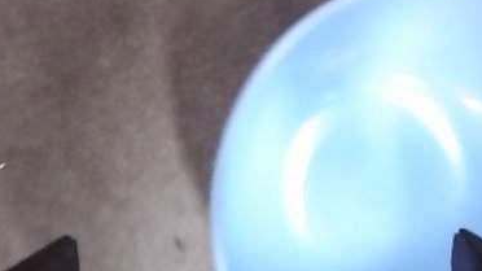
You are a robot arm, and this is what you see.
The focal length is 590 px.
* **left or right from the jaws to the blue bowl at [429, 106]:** right
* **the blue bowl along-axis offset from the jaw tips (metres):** 0.097
